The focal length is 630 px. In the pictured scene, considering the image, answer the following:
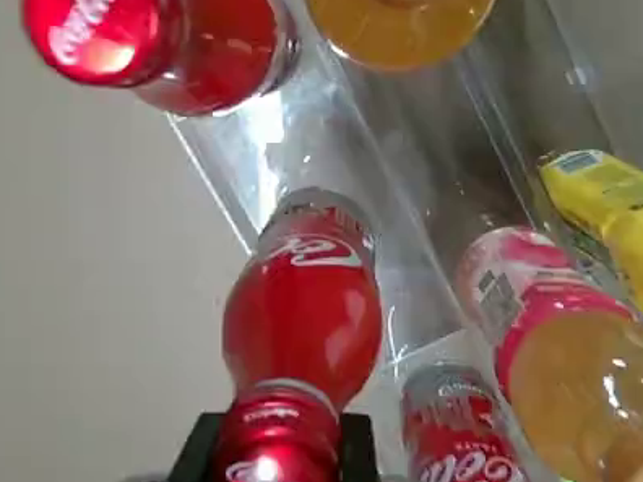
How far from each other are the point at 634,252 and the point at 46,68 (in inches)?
15.77

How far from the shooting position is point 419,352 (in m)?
0.34

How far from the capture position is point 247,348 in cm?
17.5

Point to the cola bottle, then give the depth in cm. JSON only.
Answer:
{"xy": [294, 365], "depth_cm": 16.4}

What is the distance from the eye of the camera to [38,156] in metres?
0.47

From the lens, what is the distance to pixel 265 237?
232 mm

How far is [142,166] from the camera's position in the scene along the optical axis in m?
0.47

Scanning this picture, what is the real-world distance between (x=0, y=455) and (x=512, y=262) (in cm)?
46.6

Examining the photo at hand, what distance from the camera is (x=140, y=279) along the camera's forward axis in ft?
1.61

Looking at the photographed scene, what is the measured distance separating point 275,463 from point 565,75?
0.39 meters

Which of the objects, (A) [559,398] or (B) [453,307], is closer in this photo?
(A) [559,398]

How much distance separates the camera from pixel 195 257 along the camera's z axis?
485 millimetres

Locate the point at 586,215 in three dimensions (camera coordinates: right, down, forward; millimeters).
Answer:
(151, -15, 358)

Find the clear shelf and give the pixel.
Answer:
(348,169)

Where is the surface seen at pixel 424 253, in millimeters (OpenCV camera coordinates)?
(52, 7, 321)

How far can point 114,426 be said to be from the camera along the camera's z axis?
1.729 ft

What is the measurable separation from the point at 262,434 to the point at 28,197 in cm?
41.1

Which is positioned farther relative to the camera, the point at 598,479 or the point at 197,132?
the point at 197,132

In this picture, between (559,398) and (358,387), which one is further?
(559,398)
